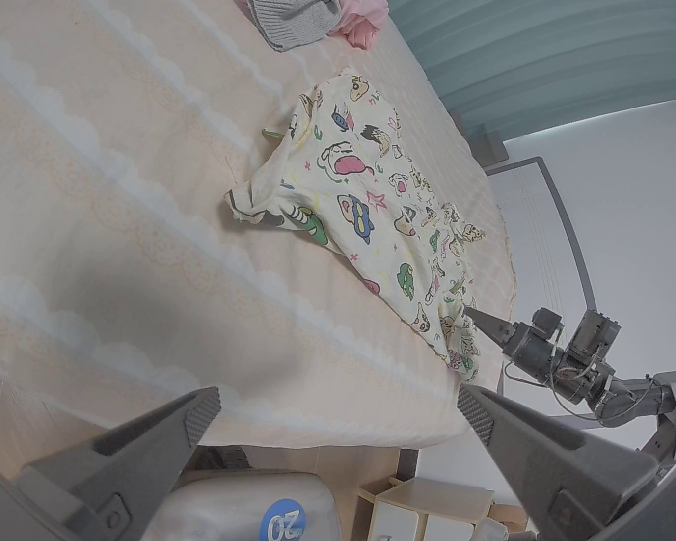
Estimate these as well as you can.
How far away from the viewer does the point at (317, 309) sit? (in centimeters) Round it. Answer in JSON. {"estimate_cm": 20}
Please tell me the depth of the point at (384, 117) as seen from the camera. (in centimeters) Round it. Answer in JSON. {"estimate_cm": 32}
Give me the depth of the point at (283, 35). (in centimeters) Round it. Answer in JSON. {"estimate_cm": 21}
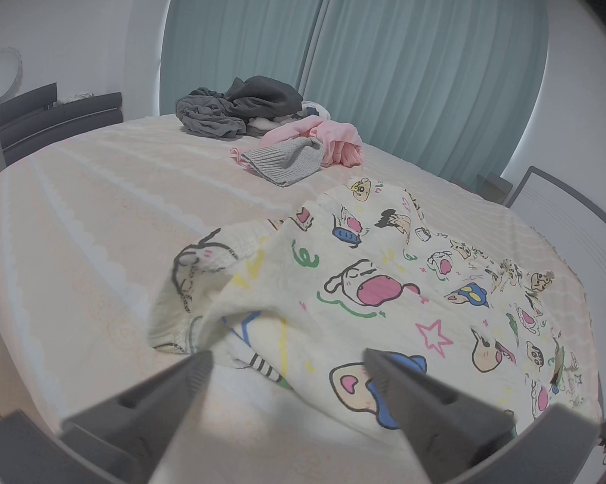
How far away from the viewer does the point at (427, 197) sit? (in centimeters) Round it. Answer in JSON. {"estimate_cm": 49}
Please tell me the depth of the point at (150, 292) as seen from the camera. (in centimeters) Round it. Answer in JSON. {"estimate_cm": 10}
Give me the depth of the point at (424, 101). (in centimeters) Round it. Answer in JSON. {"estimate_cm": 109}
